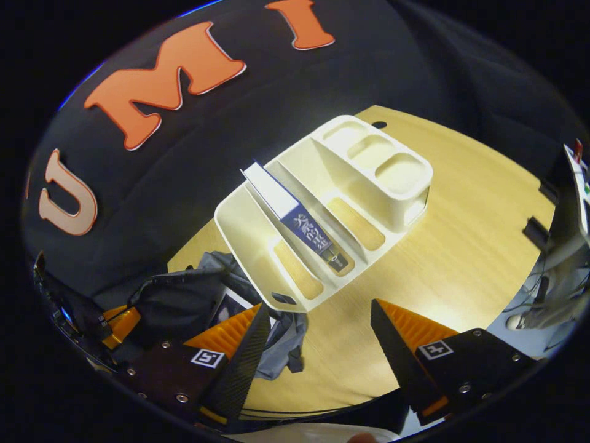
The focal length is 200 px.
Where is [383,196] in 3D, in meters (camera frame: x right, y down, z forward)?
(0.131, -0.043, 0.271)

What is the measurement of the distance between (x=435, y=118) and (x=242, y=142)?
944mm

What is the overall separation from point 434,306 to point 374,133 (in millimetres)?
366

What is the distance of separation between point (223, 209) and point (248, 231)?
87 mm

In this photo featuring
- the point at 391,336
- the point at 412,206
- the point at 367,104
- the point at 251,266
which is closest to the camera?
the point at 391,336

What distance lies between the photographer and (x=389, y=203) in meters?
0.269

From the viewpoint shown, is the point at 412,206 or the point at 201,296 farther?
the point at 201,296

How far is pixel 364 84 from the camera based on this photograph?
49.5cm

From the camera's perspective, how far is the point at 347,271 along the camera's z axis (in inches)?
13.85

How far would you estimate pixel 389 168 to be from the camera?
27.8cm

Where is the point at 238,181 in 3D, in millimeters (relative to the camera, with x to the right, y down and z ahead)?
(-180, -143, 598)

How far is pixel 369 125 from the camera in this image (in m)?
0.310

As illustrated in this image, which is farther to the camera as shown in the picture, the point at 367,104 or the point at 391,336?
the point at 367,104

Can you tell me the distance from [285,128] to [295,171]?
10.10 inches

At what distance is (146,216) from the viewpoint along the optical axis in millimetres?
478

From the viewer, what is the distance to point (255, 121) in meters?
0.466

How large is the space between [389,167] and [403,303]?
26.5 cm

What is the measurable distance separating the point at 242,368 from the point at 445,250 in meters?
0.379

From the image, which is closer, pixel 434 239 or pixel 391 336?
pixel 391 336

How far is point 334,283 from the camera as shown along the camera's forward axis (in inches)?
13.73

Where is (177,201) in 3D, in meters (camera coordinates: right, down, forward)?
(-0.363, -0.071, 0.528)

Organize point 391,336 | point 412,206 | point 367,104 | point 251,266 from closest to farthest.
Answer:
point 391,336 → point 412,206 → point 251,266 → point 367,104

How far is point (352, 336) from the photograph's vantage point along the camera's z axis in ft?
0.944
